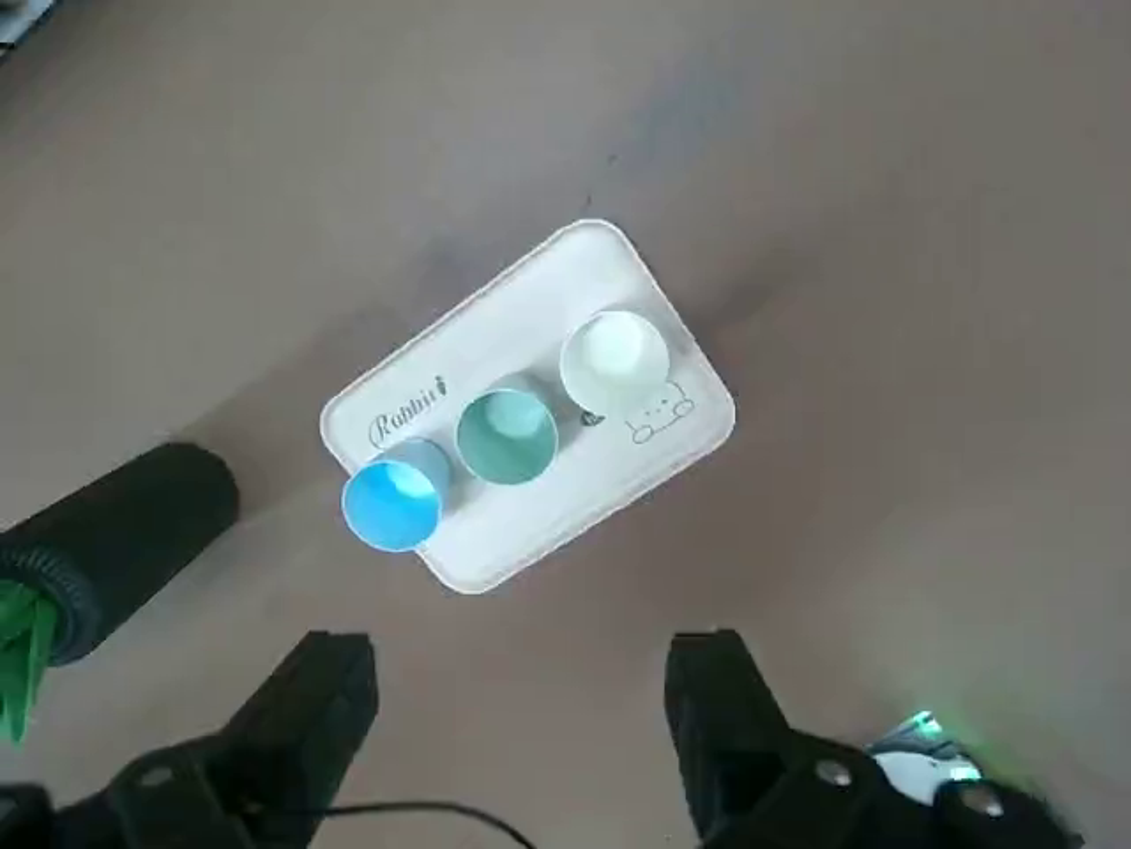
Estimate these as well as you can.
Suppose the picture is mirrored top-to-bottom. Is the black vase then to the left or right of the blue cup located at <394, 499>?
left
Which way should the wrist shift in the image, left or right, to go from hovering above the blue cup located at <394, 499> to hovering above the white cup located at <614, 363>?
right
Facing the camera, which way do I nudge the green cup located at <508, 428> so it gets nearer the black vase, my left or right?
right
